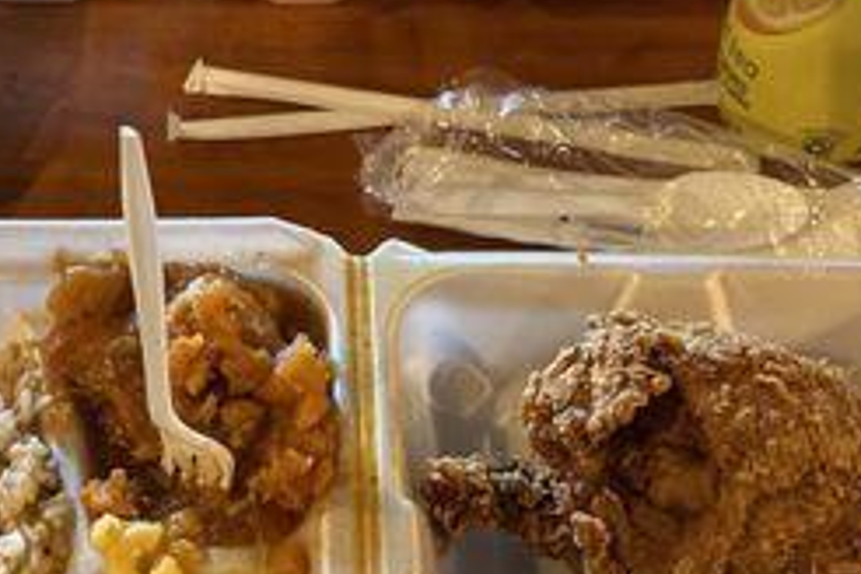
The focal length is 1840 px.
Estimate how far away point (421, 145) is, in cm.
64.1
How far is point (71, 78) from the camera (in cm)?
67.4
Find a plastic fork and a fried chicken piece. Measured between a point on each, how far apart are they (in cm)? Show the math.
Plastic fork: at (152, 327), depth ≈ 50.0 cm
Fried chicken piece: at (715, 491), depth ≈ 50.9 cm
Difference in the image plane ≈ 16.1 cm
Depth difference = 50.9 − 50.0 = 0.9 cm
Straight-line distance = √(difference in the image plane² + depth difference²) = √(16.1² + 0.9²) = 16.1 cm
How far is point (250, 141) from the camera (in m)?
0.650
